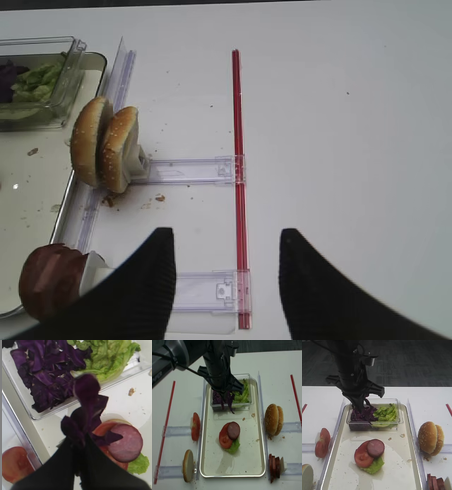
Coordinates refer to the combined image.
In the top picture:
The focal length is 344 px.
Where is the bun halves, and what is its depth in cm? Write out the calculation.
Location: (105, 146)
Endpoints: (124, 107), (124, 190)
Size in pixels = 190 - 107 = 83 px
True size ~ 8.2 cm
Distance from the camera = focal length * true size / size in pixels = 344 * 8.2 / 83 = 34.0 cm
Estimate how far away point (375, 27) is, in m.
0.537
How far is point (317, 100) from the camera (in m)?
0.449
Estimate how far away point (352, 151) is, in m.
0.398
